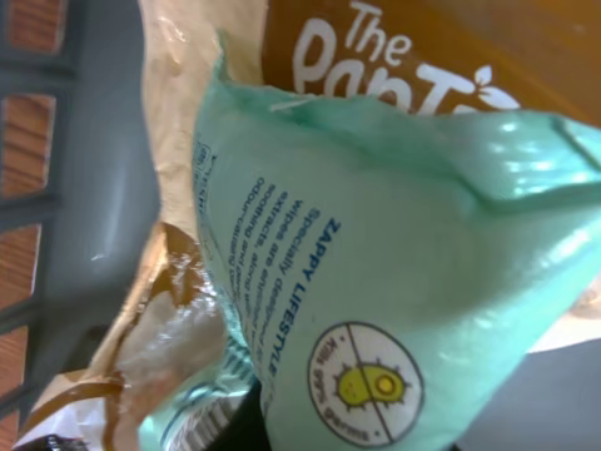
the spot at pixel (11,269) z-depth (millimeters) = 121
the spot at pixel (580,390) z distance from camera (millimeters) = 117
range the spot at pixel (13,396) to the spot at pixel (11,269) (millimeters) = 51
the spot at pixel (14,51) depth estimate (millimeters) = 97
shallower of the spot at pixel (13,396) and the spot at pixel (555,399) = spot at pixel (555,399)
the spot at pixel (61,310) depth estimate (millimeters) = 139
